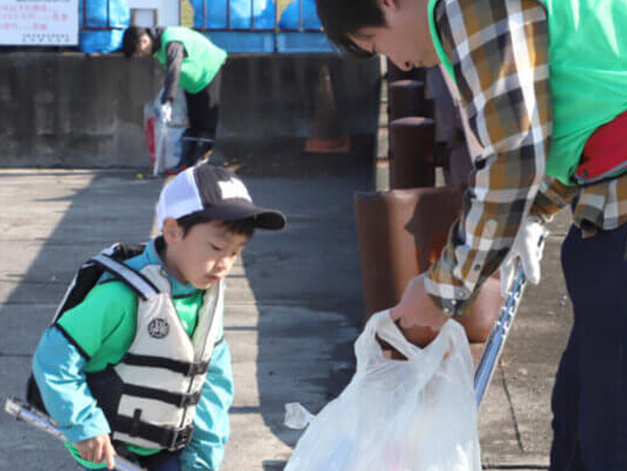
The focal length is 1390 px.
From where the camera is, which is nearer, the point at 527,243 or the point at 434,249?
the point at 527,243

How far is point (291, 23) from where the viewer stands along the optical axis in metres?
14.9

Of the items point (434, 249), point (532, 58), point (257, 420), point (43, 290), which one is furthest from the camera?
point (43, 290)

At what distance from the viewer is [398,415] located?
8.96 feet

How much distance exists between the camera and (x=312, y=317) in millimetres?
6983

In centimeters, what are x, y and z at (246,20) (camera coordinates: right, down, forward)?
(-72, -232, 1519)

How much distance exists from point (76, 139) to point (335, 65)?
2718 millimetres

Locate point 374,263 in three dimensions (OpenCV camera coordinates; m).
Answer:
(0.18, 0.08, 4.01)

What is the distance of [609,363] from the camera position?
2.57 metres

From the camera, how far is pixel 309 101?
552 inches

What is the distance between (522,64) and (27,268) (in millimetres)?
6144

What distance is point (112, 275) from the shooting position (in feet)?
9.85

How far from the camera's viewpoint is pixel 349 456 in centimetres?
271

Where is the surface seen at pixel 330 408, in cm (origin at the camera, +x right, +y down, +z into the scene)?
(3, 35, 280)

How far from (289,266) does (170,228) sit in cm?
544

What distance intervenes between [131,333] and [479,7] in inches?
42.3

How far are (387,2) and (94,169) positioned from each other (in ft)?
38.1

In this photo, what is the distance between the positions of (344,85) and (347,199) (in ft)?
8.69

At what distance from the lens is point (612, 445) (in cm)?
259

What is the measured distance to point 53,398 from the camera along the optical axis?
113 inches

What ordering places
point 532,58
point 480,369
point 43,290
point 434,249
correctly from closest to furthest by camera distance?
point 532,58
point 480,369
point 434,249
point 43,290

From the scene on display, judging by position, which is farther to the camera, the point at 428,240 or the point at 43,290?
the point at 43,290

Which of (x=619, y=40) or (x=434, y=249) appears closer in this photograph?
(x=619, y=40)
